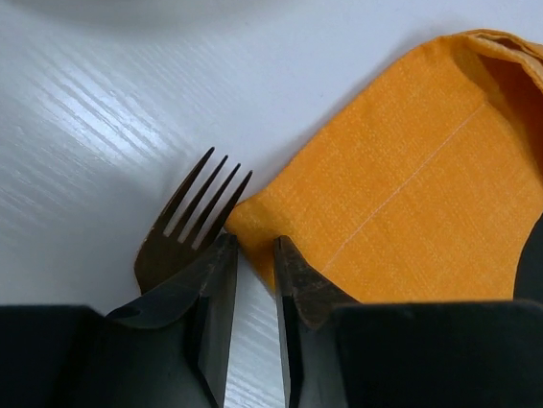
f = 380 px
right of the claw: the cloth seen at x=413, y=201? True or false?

true

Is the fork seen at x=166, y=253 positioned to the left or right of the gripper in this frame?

left

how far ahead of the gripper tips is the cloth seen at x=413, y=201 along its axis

3.1 cm

